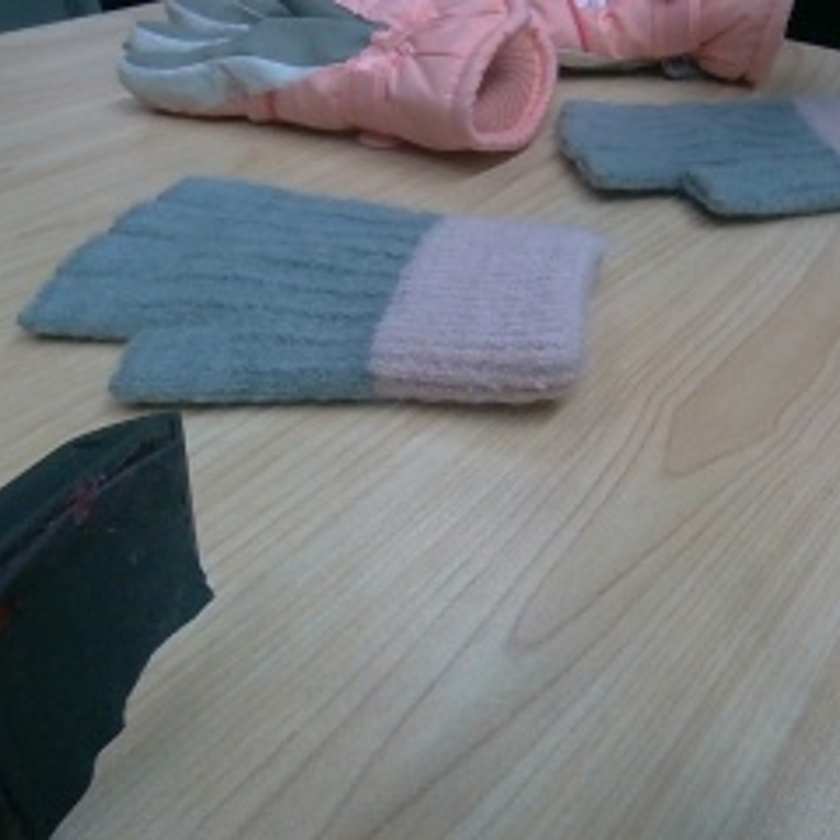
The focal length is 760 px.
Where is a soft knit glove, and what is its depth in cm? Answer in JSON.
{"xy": [421, 71], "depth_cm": 28.5}
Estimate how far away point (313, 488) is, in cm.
17.1
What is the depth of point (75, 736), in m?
0.072
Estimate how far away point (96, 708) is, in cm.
7.5
